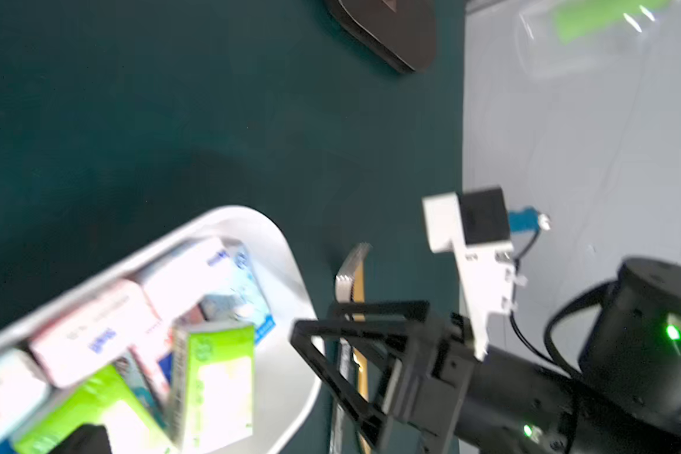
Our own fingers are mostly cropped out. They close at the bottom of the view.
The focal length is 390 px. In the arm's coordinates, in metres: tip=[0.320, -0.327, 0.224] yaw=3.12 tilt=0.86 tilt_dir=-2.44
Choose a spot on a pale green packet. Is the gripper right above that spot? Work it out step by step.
Pale green packet: at (102, 403)
Going straight down, the gripper lands at: (117, 348)
Gap right in the image ≈ -0.003 m
Gap up in the image ≈ -0.027 m
Image right, in the arm's axes = (cos(yaw), sin(yaw)) = (cos(3.12), sin(3.12)) = (-1.000, 0.022)
Image up, in the arm's axes = (-sin(yaw), cos(yaw)) = (-0.022, -1.000)
Move = gap right × image right + gap up × image up = -0.003 × (-1.000, 0.022) + (-0.027) × (-0.022, -1.000) = (0.004, 0.027) m
Target = tip + move = (0.320, -0.327) + (0.004, 0.027) = (0.324, -0.300) m
Distance to move = √(0.004² + 0.027²) = 0.027 m
Lined up (within 0.02 m)? 0.027 ≥ 0.02, so no
